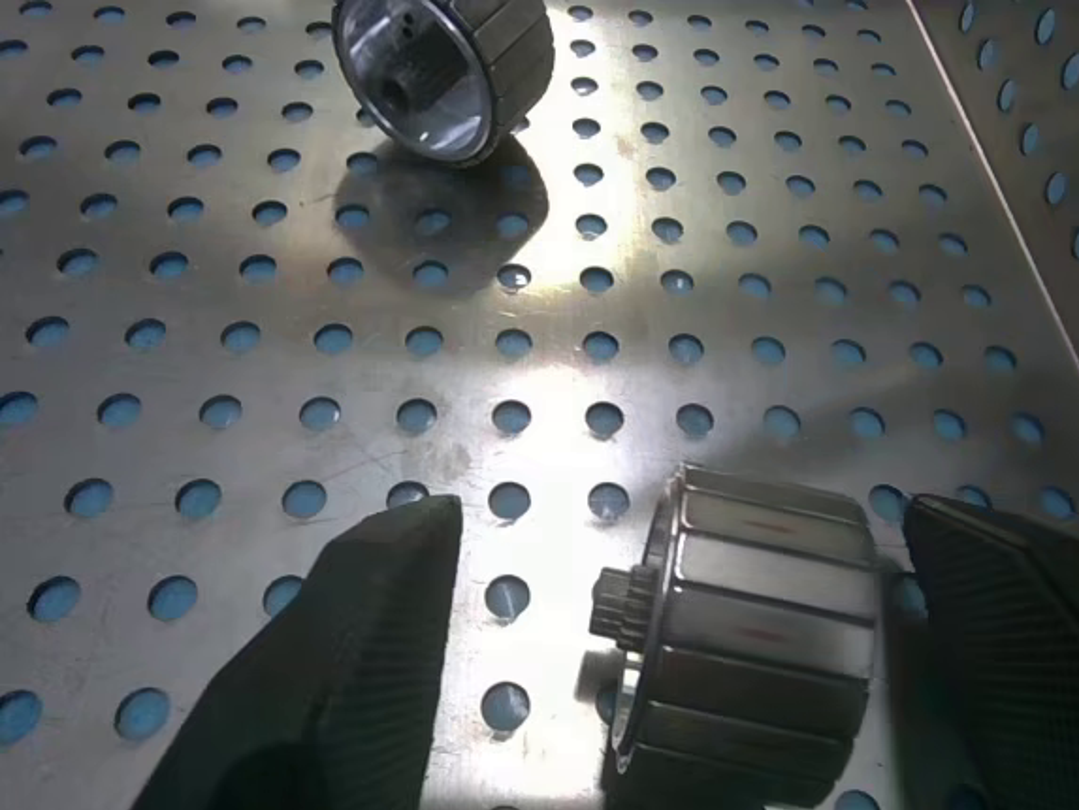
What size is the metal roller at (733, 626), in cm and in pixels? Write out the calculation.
Real size ≈ 3.4 cm
Edge pixels: (705, 784), (759, 483)
Size in the image = √((759 − 705)² + (784 − 483)²) = 306 px
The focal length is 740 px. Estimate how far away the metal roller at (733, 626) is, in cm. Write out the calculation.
Distance from the camera = focal length × real size / size in the image = 740 × 3.4 / 306 = 8.2 cm
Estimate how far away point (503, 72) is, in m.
0.123
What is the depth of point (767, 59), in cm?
18.0
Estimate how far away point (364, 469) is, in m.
0.113
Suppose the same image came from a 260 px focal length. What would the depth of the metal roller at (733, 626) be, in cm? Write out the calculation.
Distance from the camera = focal length × real size / size in the image = 260 × 3.4 / 306 = 2.9 cm
